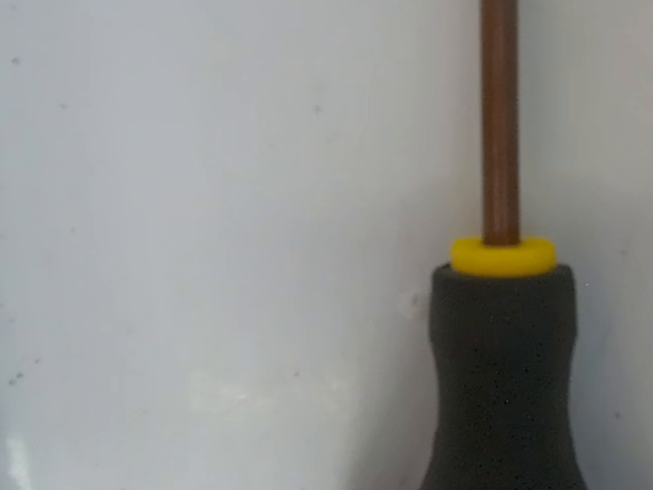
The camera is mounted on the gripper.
Q1. Depth reading at the surface at (296,435)?
A1. Its depth is about 114 millimeters.

Q2. What's the distance to the surface at (398,399) from the camera position?
A2. Approximately 108 millimeters.

Q3. Find the distance between the surface at (223,359) and the camera.
A3. Its depth is about 113 millimeters.

Q4. Estimate the camera's range to the surface at (234,230).
A4. It's 108 millimeters away.

Q5. Measure how far the surface at (372,317) and the surface at (234,230) are from each other.
A5. Roughly 24 millimeters in a straight line.

Q6. What depth would a depth sensor at the camera report for the surface at (2,117)?
A6. Its depth is about 111 millimeters.

Q7. Estimate the real-world distance between the surface at (193,74) and the surface at (296,435).
A7. Straight line: 54 millimeters.

